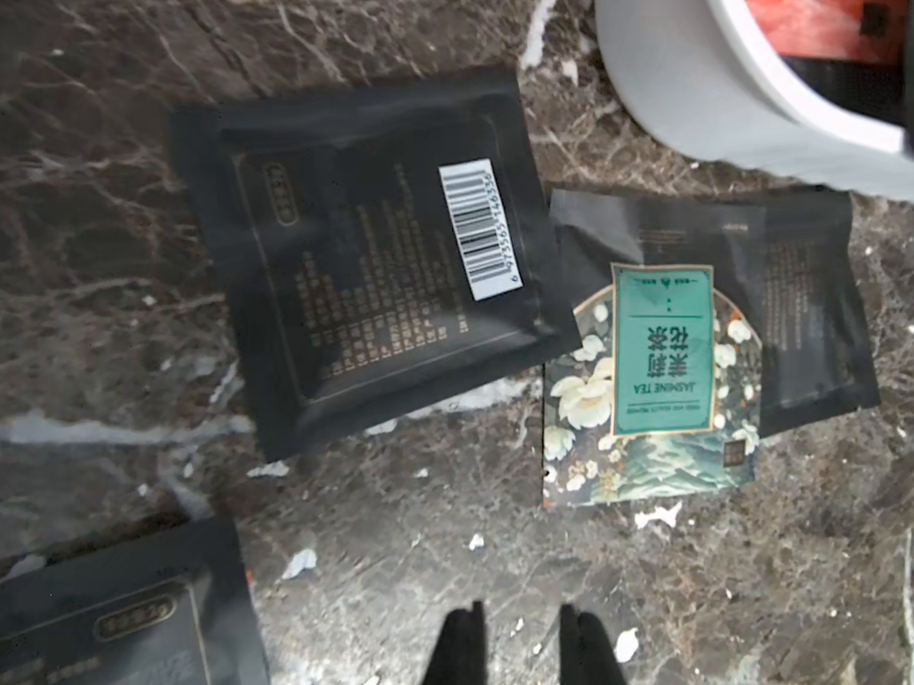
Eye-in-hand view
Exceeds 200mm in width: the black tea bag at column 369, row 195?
No

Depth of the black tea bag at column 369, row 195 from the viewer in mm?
Around 152mm.

